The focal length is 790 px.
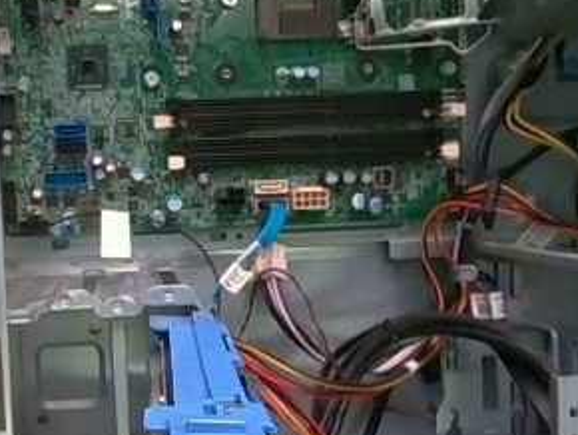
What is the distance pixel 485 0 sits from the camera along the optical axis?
0.411 meters

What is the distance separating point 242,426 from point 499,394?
288 mm

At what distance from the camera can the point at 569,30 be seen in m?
0.428

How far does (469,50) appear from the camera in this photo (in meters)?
0.419

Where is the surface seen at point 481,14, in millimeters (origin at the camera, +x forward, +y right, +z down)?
(412, 93, -100)

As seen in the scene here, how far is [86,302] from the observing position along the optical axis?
10.45 inches

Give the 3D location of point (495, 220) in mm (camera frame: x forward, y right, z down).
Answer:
(406, 98, 2)

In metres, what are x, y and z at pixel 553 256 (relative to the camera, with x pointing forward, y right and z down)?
(0.350, 0.108, 0.016)

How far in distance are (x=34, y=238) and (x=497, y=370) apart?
0.239 meters

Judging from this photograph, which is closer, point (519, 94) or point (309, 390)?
point (309, 390)

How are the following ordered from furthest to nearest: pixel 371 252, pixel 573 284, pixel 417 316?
1. pixel 371 252
2. pixel 417 316
3. pixel 573 284

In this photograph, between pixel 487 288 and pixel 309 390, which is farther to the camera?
pixel 487 288

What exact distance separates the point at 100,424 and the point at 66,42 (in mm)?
204

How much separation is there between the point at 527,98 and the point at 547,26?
2.28 inches

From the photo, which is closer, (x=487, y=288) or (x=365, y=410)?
(x=487, y=288)

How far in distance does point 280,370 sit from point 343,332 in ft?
0.266

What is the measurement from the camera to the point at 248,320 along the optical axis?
42.7 centimetres

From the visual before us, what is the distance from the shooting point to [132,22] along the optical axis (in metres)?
0.400

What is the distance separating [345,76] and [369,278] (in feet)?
0.359

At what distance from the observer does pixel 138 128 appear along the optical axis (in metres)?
0.403

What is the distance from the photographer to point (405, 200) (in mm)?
435

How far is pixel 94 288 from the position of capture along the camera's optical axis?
0.304m

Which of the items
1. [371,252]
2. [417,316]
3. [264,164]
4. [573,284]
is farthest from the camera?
[371,252]
